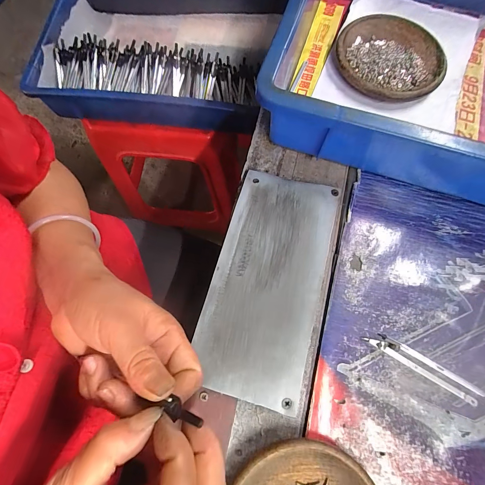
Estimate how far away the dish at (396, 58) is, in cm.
31.5
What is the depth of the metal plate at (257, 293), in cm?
25.2
